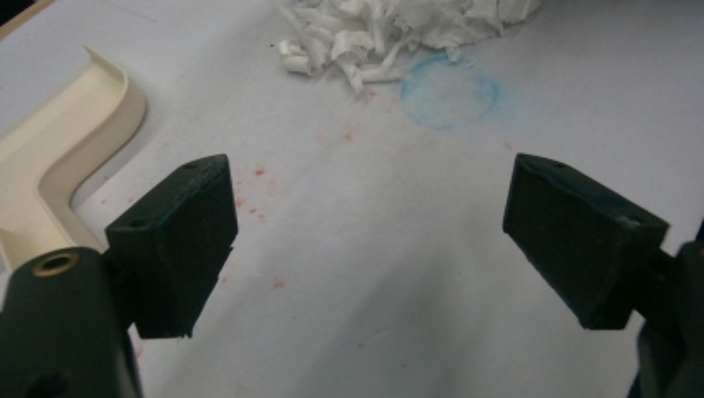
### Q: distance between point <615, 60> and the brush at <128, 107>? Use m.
not in frame

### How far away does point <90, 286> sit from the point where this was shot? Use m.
0.060 m

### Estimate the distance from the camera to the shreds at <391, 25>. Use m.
0.203 m

